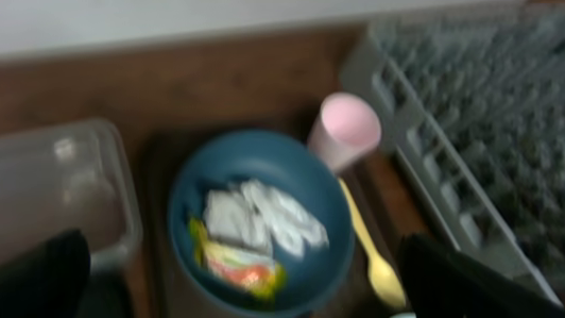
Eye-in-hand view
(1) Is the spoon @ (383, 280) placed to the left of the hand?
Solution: no
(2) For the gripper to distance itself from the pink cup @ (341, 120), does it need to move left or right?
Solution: left
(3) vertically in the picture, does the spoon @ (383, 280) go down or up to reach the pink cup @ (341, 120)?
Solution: up
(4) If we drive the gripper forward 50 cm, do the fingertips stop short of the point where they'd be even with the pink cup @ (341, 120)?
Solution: no
